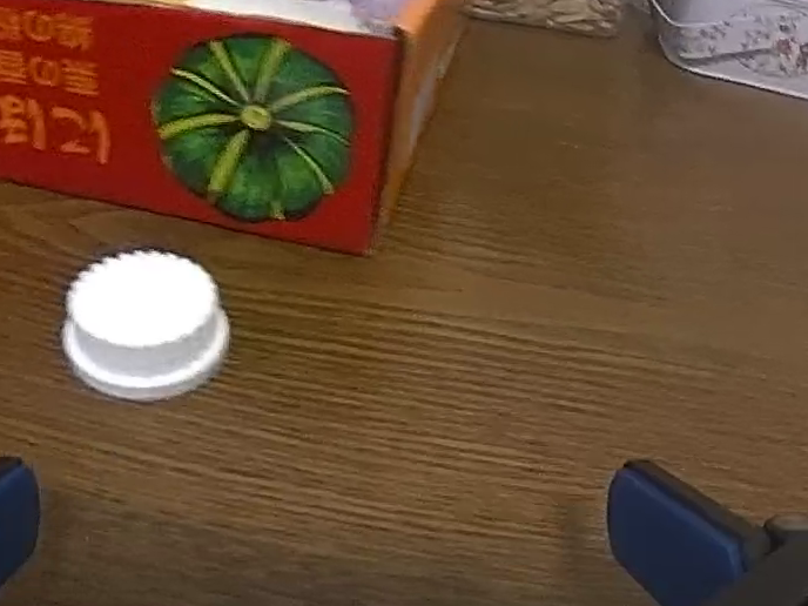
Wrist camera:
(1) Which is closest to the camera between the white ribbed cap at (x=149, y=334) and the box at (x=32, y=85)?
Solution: the white ribbed cap
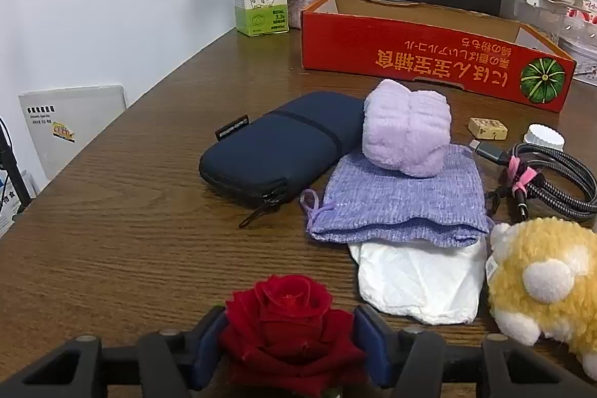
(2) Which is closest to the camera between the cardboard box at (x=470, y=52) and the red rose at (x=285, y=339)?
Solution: the red rose
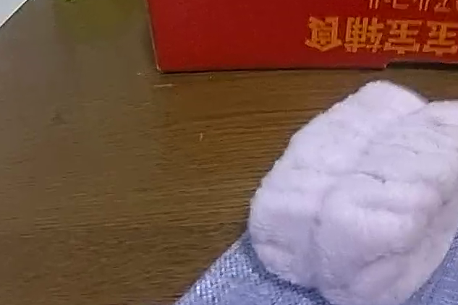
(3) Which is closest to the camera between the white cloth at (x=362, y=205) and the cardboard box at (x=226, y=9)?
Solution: the white cloth
